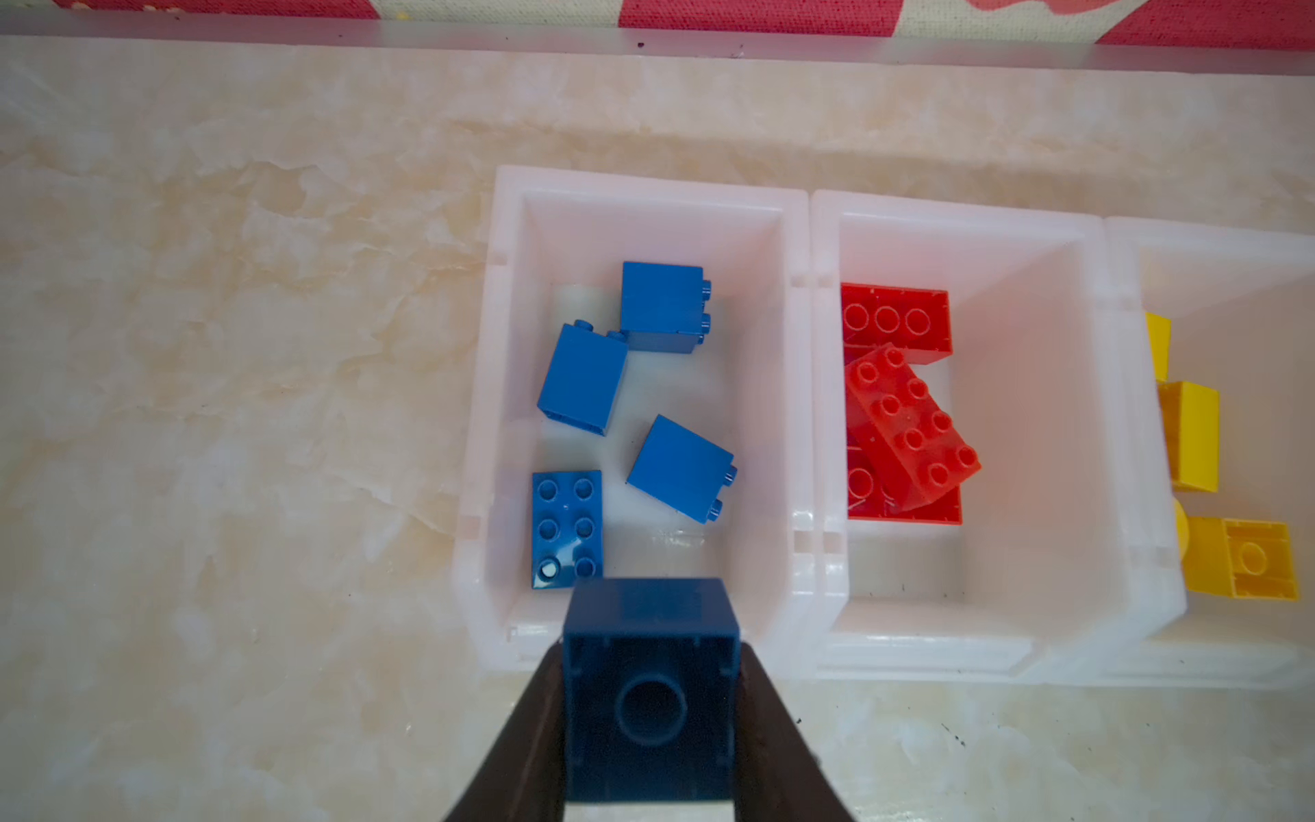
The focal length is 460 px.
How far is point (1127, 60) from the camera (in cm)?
31.0
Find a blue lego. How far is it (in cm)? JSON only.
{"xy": [650, 635], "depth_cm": 7.7}
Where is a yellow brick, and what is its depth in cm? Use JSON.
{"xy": [1189, 403], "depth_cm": 22.1}
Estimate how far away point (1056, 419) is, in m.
0.197
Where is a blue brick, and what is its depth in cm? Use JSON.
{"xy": [586, 366], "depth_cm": 20.5}
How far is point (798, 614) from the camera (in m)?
0.160
